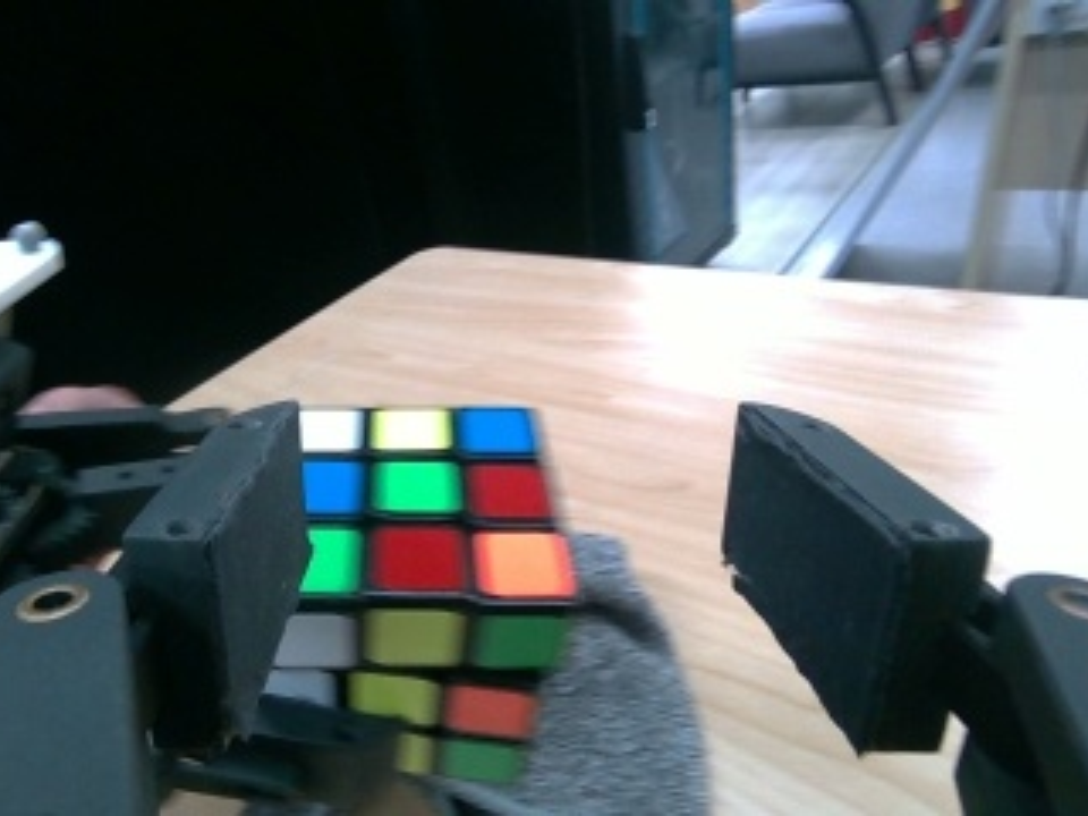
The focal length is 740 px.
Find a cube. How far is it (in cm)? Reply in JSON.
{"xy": [426, 511], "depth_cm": 13.9}
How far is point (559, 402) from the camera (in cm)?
44.7
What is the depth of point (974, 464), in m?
0.335
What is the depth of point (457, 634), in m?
0.127
